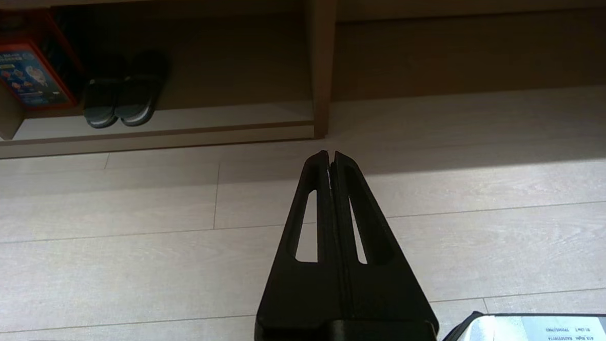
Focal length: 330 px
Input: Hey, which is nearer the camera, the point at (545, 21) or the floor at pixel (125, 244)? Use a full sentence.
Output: Of the point at (545, 21) and the floor at pixel (125, 244), the one in front from the camera's view is the floor at pixel (125, 244).
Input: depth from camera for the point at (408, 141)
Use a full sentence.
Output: The photo places the point at (408, 141) at a depth of 35.8 in.
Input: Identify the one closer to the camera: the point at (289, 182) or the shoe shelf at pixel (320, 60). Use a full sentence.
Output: Looking at the point at (289, 182) and the shoe shelf at pixel (320, 60), the camera sits closer to the shoe shelf at pixel (320, 60).
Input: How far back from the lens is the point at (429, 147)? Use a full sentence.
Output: The distance from the camera to the point at (429, 147) is 35.3 in.
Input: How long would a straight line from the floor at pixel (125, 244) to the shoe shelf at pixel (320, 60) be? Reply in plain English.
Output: Straight-line distance, the floor at pixel (125, 244) to the shoe shelf at pixel (320, 60): 23.9 in.
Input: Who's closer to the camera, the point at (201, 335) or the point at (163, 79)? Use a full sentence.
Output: Between the point at (201, 335) and the point at (163, 79), the one that comes first in depth is the point at (201, 335).
